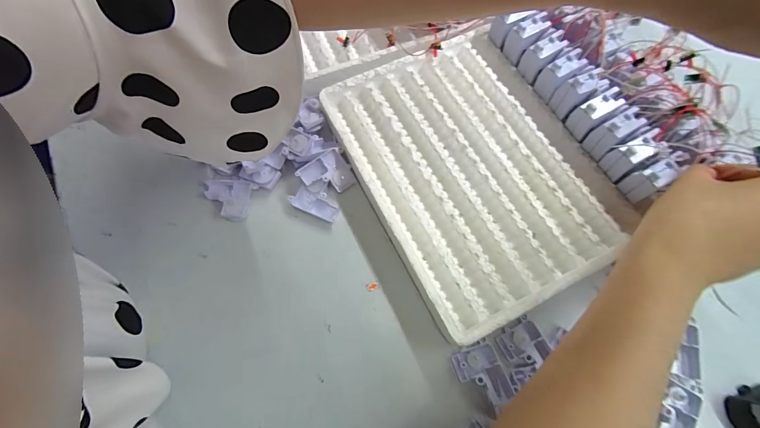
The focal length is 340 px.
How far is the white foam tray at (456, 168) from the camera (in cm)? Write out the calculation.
Opposite edges: (406, 56), (542, 302)
True span ≈ 28.2 cm
Span in the image = √((542 − 406)² + (302 − 56)²) = 281 px
Distance from the camera = focal length × true span ÷ span in the image = 340 × 28.2 ÷ 281 = 34.1 cm
